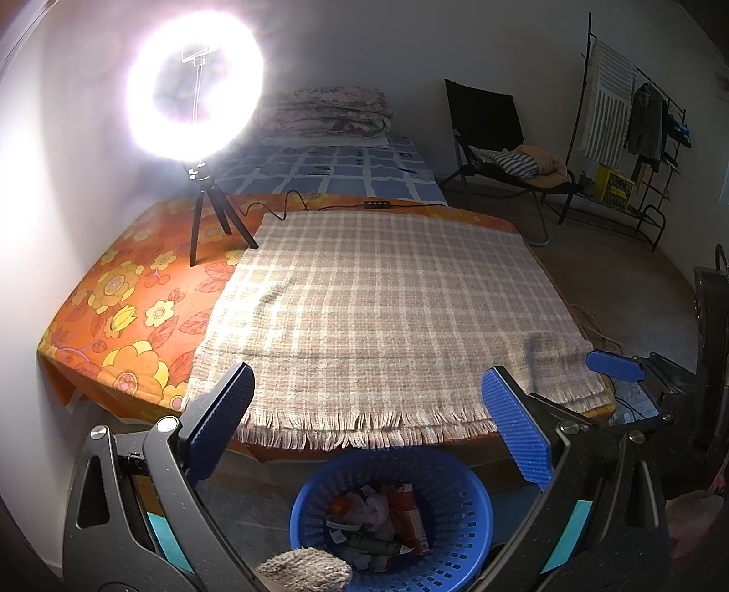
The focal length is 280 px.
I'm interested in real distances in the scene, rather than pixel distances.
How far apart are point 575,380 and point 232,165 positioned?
136.8 cm

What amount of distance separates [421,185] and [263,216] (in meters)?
0.580

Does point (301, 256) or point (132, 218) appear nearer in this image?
point (301, 256)

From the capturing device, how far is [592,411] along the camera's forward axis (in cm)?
31.1

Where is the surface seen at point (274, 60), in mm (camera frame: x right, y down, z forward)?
(-608, -1532, 1360)

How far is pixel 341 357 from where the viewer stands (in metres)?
0.367

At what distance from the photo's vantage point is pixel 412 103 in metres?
1.566

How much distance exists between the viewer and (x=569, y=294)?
104.0cm

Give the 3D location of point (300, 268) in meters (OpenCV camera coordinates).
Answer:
(-0.118, -0.036, 0.501)

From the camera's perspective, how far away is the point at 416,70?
1437mm

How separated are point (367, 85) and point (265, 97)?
0.718 m

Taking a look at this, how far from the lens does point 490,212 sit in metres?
1.569

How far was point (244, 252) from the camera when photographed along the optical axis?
0.528m

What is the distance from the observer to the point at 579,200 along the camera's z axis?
179.5 centimetres

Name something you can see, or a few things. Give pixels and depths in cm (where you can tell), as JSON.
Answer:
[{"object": "checked beige blanket", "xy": [387, 310], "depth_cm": 44.0}, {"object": "blue plastic basket", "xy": [460, 524]}, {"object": "orange floral bed", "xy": [128, 310], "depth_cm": 39.9}, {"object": "tripod", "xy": [200, 179], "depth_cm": 42.2}, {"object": "black chair", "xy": [501, 141], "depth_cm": 146.7}]

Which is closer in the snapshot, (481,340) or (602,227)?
(481,340)

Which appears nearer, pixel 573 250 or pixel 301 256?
pixel 301 256

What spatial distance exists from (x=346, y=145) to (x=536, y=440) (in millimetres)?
1515
